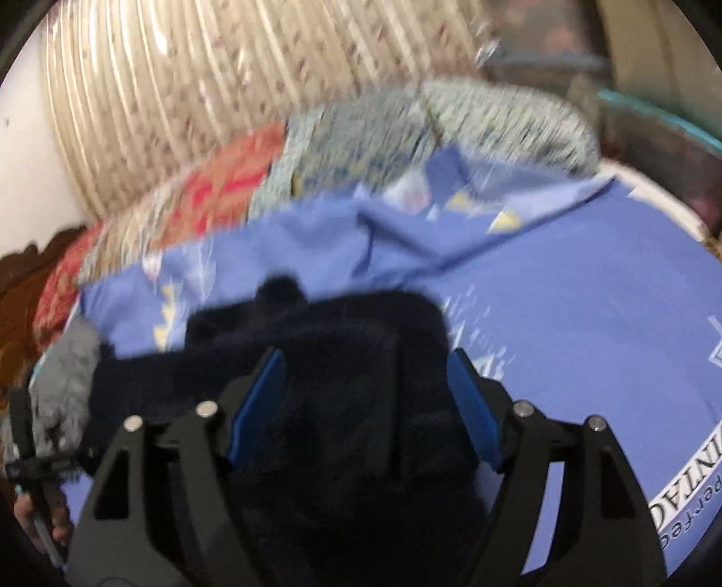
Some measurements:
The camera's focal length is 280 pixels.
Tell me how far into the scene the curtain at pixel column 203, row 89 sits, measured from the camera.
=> approx. 761 mm
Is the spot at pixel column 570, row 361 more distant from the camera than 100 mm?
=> yes
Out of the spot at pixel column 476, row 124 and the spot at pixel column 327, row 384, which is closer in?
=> the spot at pixel column 327, row 384
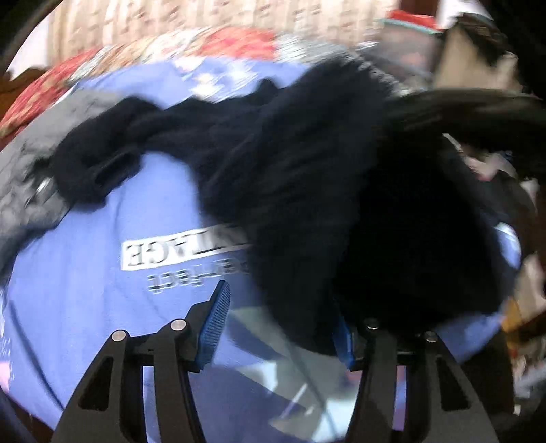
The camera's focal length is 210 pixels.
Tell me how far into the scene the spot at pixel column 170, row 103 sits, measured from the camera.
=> approx. 403 mm
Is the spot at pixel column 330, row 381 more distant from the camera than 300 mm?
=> no
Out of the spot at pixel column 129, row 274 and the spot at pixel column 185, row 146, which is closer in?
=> the spot at pixel column 129, row 274
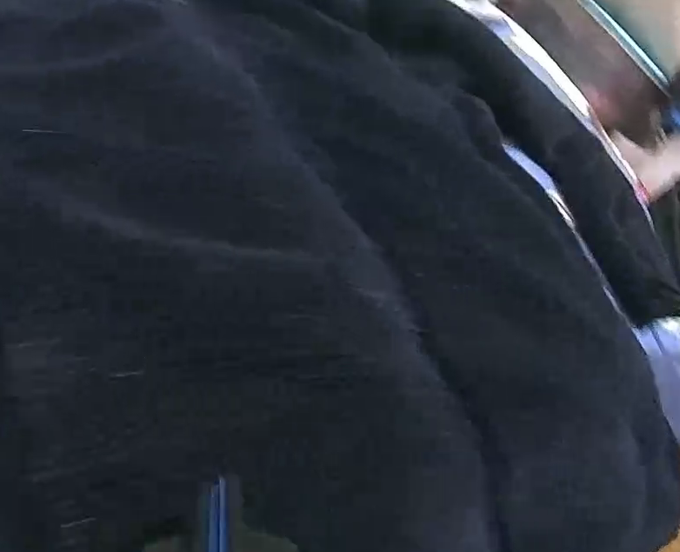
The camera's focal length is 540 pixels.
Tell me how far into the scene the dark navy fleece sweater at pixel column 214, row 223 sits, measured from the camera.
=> approx. 225 mm
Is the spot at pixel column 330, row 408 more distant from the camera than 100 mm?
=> yes
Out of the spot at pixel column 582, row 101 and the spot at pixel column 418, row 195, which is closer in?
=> the spot at pixel column 418, row 195
